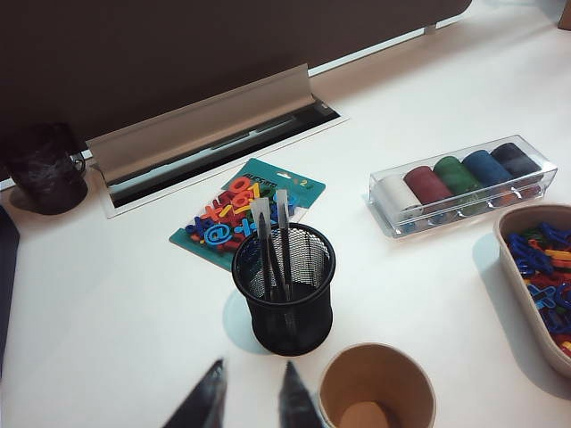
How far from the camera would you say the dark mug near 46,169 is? Somewhere near 522 millimetres.
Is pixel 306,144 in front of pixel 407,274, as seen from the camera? No
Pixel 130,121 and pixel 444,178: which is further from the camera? Pixel 130,121 is the farther one.
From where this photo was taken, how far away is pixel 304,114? 678 millimetres, roughly.
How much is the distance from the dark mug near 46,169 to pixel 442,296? Estimated: 502 millimetres.
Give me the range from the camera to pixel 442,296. Approximately 422 millimetres.
